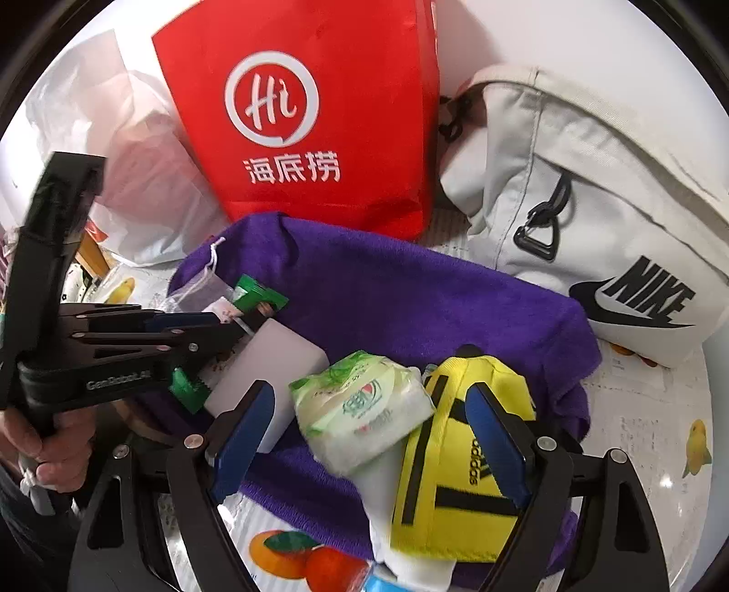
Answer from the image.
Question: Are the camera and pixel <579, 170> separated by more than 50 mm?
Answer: yes

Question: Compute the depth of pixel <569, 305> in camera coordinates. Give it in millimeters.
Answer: 175 mm

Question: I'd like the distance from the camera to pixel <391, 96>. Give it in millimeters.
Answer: 145 mm

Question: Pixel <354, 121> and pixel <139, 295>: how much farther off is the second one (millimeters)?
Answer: 108 mm

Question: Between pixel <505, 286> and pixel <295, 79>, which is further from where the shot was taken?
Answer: pixel <505, 286>

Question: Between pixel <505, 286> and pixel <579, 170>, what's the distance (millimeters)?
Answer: 104 mm

